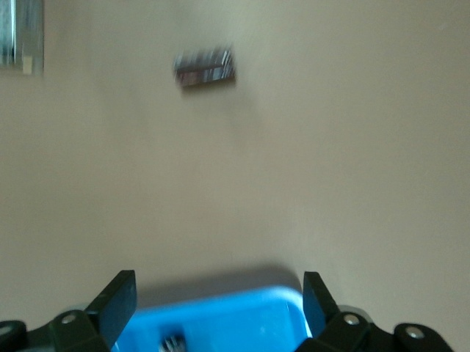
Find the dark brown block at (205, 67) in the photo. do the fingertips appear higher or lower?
In the photo, the fingertips appear lower than the dark brown block at (205, 67).

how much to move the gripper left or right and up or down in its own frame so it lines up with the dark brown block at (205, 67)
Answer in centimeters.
It's 2 centimeters to the left and 16 centimeters up in the gripper's frame.

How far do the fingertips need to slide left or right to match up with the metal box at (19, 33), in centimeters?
Around 21 centimeters to the left.

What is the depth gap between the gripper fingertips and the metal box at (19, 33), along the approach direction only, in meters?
0.14 meters ahead.

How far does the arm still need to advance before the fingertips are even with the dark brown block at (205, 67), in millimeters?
About 134 millimeters along the axis.

